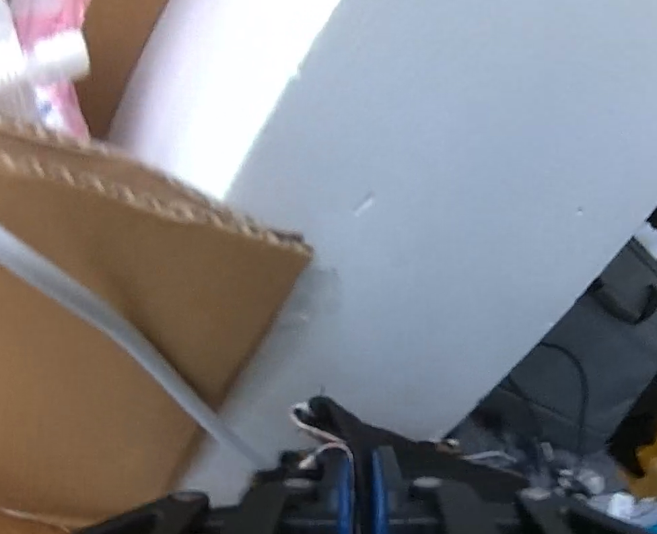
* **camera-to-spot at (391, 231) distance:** 7.8 in
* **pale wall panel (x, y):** (461, 102)
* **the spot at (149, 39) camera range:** 15.2 in
